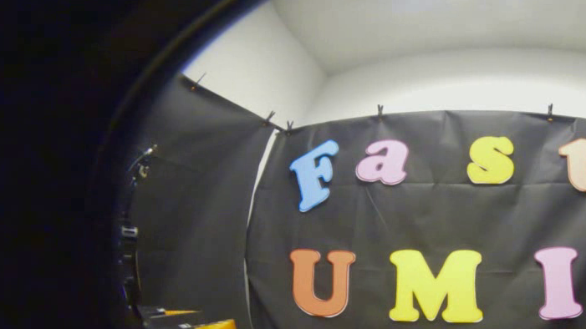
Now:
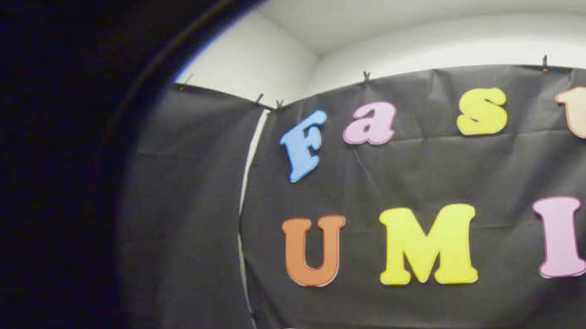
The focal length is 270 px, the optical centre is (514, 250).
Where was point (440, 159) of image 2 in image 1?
[450, 206]
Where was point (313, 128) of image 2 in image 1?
[325, 158]
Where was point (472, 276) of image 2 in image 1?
[477, 317]
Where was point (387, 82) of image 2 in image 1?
[400, 119]
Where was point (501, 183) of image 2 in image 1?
[506, 232]
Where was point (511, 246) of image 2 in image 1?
[513, 291]
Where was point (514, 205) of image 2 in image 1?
[518, 254]
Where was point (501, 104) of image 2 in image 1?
[508, 154]
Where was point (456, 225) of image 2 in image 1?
[463, 270]
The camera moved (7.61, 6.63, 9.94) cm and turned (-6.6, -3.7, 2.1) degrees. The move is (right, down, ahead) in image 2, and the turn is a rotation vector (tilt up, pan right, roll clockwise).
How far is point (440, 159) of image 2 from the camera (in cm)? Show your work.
Same point in image 1: (450, 206)
Lens distortion: too large to triangulate
Depth ≈ 89.4 cm
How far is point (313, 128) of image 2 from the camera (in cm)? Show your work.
Same point in image 1: (325, 158)
Lens distortion: too large to triangulate
Depth ≈ 78.3 cm
